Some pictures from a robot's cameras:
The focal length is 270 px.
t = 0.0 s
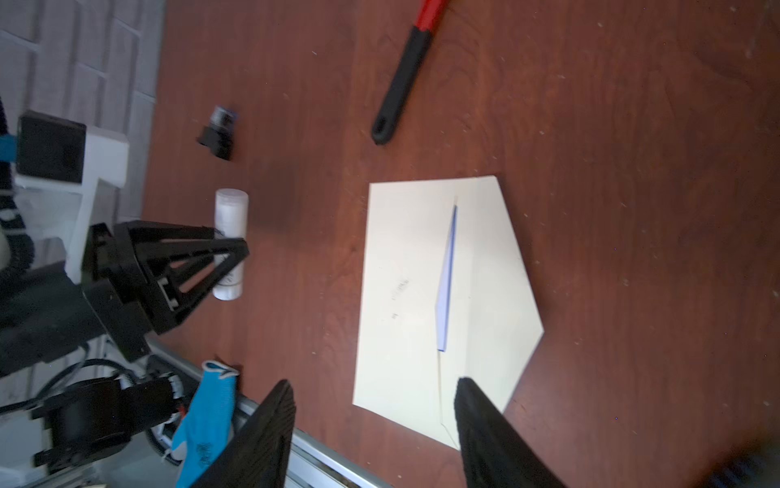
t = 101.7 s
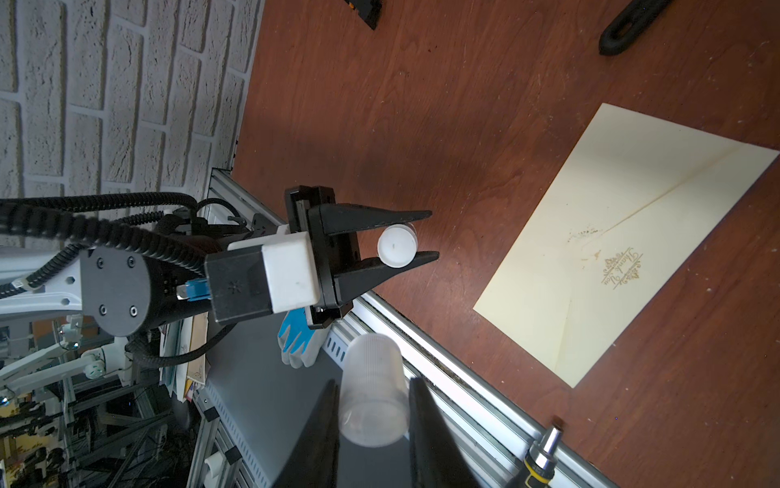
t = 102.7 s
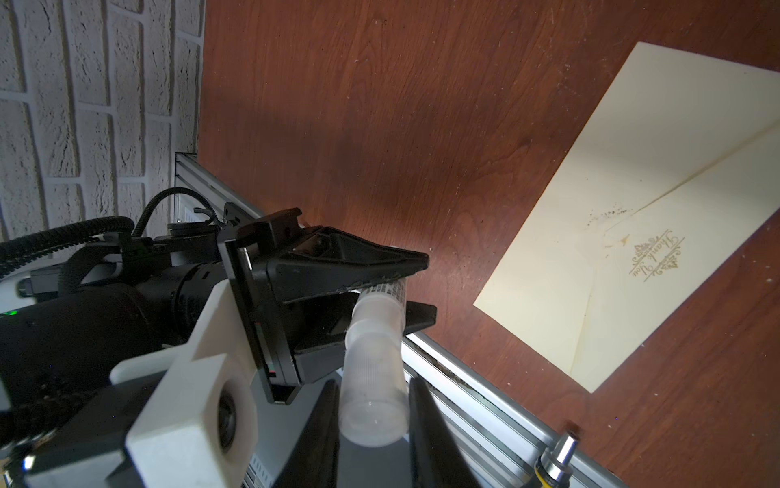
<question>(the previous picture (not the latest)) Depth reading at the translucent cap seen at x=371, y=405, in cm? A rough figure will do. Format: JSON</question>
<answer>{"value_cm": 8}</answer>
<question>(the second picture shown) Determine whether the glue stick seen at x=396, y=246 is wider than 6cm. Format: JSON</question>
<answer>{"value": false}</answer>
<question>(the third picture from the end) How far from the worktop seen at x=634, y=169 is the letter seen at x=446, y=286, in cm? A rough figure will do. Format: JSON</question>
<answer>{"value_cm": 16}</answer>
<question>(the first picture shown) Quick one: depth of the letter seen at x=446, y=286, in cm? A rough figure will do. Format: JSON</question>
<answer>{"value_cm": 25}</answer>
